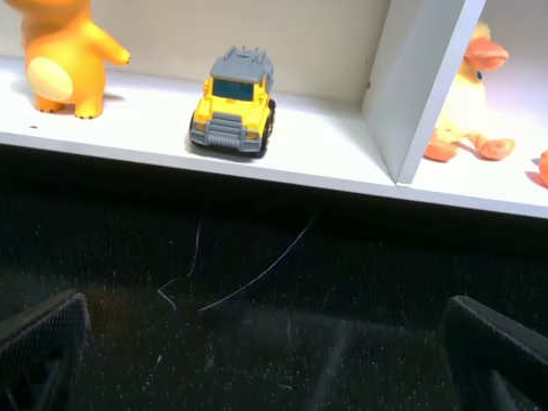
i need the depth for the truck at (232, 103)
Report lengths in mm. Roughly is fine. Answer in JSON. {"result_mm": 277}
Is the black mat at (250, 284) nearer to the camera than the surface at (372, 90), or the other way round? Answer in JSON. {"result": "black mat at (250, 284)"}
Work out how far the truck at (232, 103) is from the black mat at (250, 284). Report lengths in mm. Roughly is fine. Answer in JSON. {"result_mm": 149}
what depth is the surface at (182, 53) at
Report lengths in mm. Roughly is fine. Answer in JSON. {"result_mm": 432}
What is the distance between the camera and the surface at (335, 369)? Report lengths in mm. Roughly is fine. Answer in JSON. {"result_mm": 260}
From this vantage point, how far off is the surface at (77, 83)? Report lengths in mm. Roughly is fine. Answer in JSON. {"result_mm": 301}
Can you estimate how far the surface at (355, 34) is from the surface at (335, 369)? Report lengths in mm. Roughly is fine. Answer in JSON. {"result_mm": 347}
